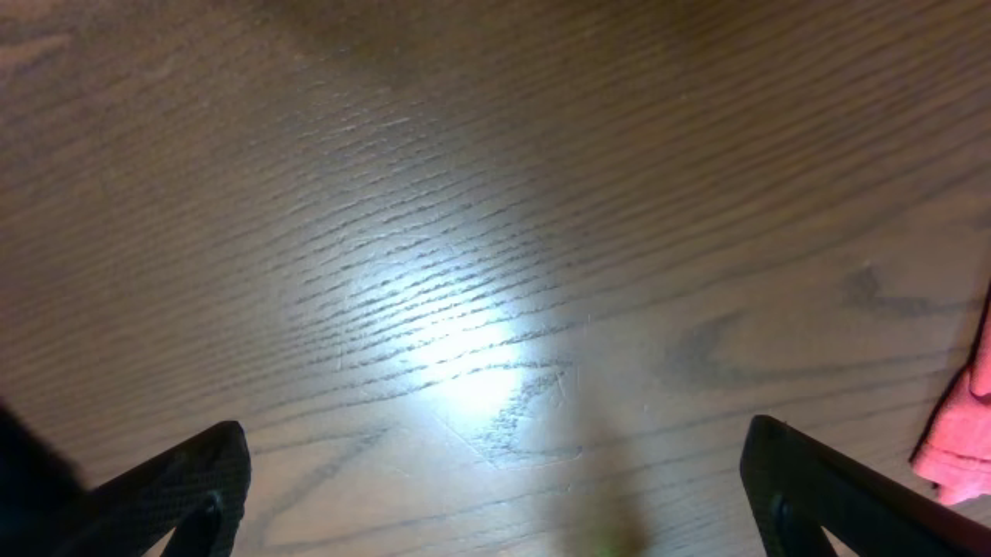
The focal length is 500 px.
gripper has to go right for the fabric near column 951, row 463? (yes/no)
yes
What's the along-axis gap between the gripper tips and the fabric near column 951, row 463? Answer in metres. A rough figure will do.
0.11m
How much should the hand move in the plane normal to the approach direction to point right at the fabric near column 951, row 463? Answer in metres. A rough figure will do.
right by 0.22m / down by 0.11m
